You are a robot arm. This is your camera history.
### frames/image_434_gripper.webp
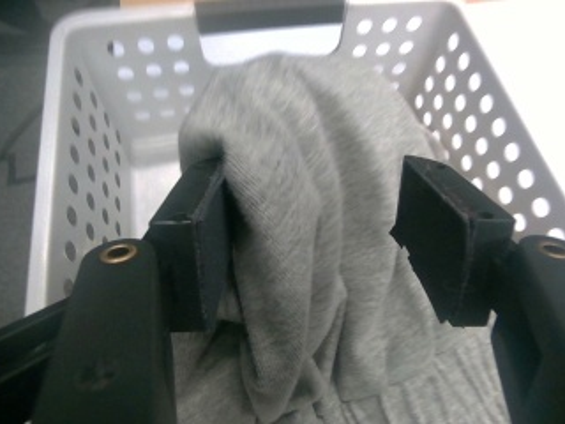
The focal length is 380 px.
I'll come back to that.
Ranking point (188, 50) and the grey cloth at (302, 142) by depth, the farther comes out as point (188, 50).
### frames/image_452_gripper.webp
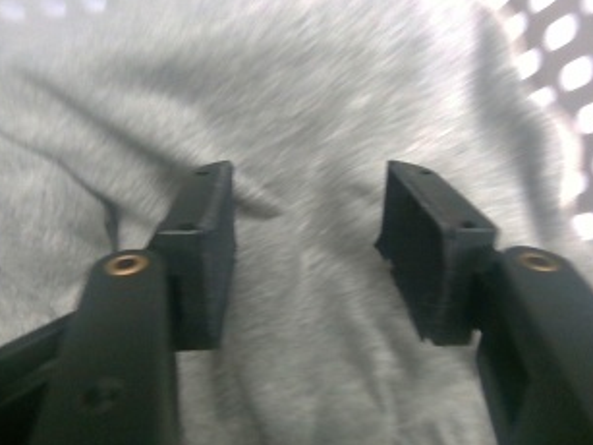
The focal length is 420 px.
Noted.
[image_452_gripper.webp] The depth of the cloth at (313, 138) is 12 cm.
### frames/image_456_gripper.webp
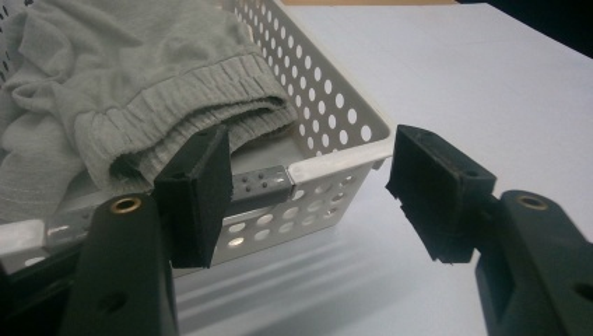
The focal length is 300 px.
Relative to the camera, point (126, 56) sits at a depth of 22 cm.
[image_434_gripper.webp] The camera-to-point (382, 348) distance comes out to 16 cm.
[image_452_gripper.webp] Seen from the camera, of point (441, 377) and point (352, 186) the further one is point (352, 186).
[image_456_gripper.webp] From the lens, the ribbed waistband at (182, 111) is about 17 cm away.
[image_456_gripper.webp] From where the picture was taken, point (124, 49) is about 22 cm away.
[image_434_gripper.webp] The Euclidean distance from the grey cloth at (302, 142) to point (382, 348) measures 10 cm.
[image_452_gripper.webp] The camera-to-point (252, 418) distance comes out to 10 cm.
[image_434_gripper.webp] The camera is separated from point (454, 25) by 21 cm.
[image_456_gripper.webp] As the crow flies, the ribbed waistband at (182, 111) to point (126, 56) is 9 cm.
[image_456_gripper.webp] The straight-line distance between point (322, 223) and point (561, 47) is 64 cm.
